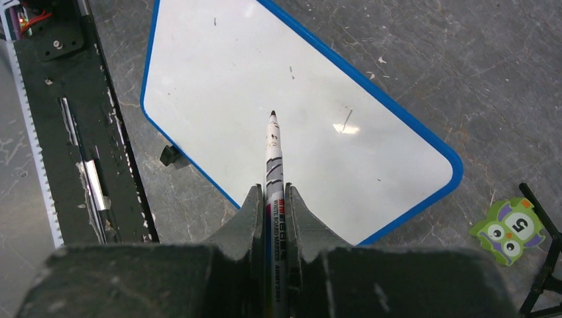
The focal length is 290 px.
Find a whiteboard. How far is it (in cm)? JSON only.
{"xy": [238, 64], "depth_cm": 23.8}
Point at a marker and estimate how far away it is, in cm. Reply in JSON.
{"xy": [272, 223], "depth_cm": 9.2}
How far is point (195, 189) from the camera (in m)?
0.368
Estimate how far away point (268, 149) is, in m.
0.157
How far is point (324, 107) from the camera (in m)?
0.222
